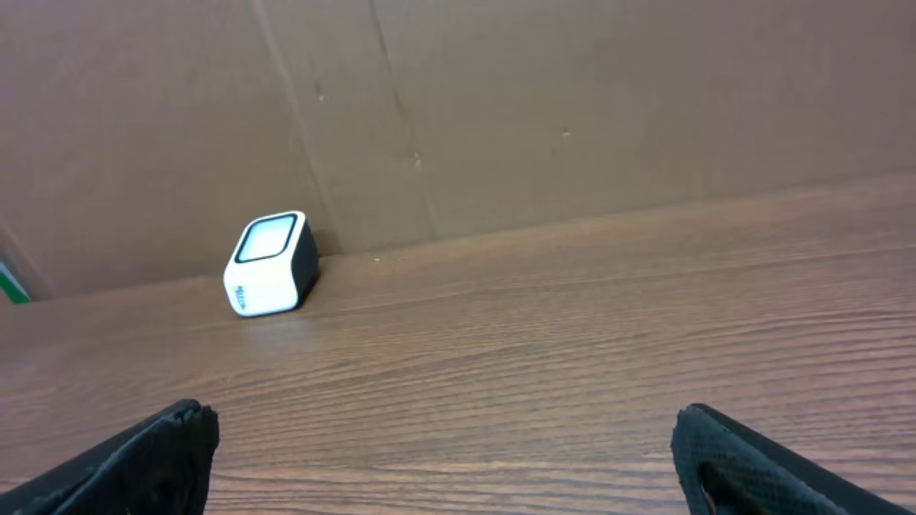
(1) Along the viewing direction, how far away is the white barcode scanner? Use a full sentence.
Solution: The white barcode scanner is at a depth of 0.549 metres.
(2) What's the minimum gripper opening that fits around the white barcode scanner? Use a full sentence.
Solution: In reality, the white barcode scanner is 0.113 metres wide.
